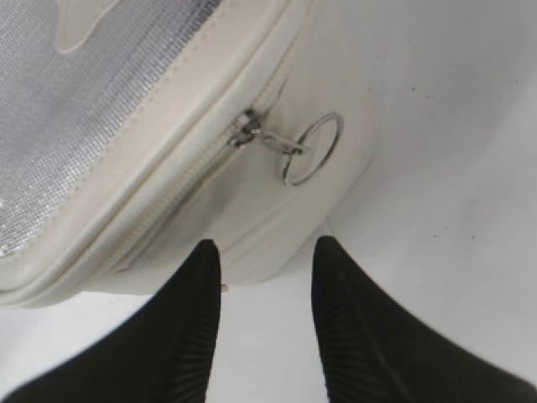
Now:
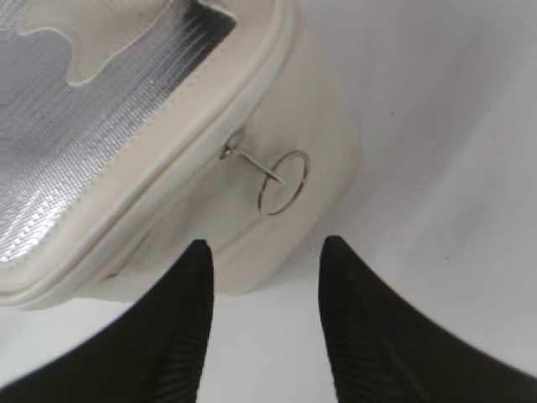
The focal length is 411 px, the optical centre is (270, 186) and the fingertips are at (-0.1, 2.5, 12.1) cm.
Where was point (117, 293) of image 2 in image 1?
[129, 287]
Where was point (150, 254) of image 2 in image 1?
[167, 247]
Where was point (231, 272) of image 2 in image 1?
[250, 262]
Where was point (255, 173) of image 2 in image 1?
[280, 151]
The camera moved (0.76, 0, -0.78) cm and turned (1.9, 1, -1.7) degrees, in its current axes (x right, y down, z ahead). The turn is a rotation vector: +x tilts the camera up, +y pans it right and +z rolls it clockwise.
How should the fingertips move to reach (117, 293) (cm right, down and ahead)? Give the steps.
In image 1: (129, 287)
Lens distortion: small
With the camera's turn undone = (129, 287) rotated by (-1.9, -1, 1.7) degrees = (116, 298)
Parallax in y = 298 - 293 = 5 px, too small to triangulate
Estimated depth: about 15.2 cm
Right of the camera = (x - centre x) * depth / focal length = (117 - 270) * 15.2 / 411 = -5.7 cm
Down from the camera = (y - centre y) * depth / focal length = (293 - 186) * 15.2 / 411 = 4.0 cm
From the fingertips = (right, down, depth) - fingertips = (-5.7, 4.0, 15.2) - (-0.1, 2.5, 12.1) = (-5.6, 1.5, 3.1) cm
Between the fingers? no
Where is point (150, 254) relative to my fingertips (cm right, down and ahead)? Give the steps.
In image 1: (167, 247)
Lens distortion: small, but there's too little parallax to triangulate reliably
Estimated depth: about 14.8 cm
Right of the camera = (x - centre x) * depth / focal length = (150 - 270) * 14.8 / 411 = -4.3 cm
Down from the camera = (y - centre y) * depth / focal length = (254 - 186) * 14.8 / 411 = 2.4 cm
From the fingertips = (right, down, depth) - fingertips = (-4.3, 2.4, 14.8) - (-0.1, 2.5, 12.1) = (-4.2, -0.1, 2.7) cm
Between the fingers? no
